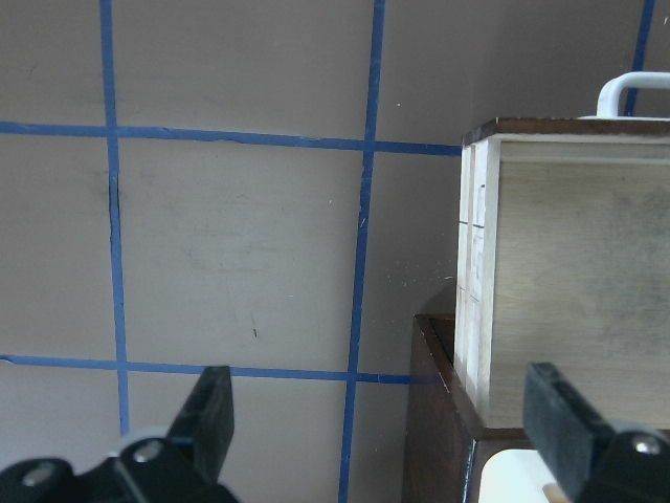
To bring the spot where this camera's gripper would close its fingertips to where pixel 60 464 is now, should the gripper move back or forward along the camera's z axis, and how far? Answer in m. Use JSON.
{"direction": "back", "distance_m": 0.064}

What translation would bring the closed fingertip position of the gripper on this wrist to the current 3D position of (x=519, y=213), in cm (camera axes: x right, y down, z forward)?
(11.8, -6.6, 19.9)

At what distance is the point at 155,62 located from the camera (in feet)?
1.441

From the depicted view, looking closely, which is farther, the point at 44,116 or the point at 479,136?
the point at 44,116

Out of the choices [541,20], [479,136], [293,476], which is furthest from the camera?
[293,476]

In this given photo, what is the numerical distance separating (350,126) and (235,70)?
115 millimetres

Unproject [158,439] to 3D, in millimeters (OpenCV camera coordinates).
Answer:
(-39, 40, 104)

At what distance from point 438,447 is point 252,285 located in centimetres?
22.9

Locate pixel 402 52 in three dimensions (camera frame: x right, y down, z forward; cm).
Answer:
(5.3, -17.8, 44.0)

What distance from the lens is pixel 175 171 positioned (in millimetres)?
461

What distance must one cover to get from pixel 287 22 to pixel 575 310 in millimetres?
339

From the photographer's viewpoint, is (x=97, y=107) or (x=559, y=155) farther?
(x=97, y=107)

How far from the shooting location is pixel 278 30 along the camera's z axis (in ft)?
1.425

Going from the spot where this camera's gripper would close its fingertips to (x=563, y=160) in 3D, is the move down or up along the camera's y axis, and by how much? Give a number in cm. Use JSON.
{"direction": "up", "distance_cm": 10.3}

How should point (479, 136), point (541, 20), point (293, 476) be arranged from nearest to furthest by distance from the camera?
point (479, 136)
point (541, 20)
point (293, 476)

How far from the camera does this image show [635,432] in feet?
0.327

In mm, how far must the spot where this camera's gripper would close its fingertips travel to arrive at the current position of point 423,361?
292

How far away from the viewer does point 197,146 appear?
456mm

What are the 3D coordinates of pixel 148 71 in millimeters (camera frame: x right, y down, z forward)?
(-176, -161, 441)

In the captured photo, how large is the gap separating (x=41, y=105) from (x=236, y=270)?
0.232m

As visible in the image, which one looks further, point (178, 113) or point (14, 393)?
point (14, 393)

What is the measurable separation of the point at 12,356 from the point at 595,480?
1.876 ft

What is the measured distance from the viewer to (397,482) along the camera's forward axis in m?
0.539

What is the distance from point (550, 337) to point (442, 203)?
6.42 inches

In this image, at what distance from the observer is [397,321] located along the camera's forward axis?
0.497 meters

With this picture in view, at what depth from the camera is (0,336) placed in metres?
0.496

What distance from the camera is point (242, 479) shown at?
0.536 m
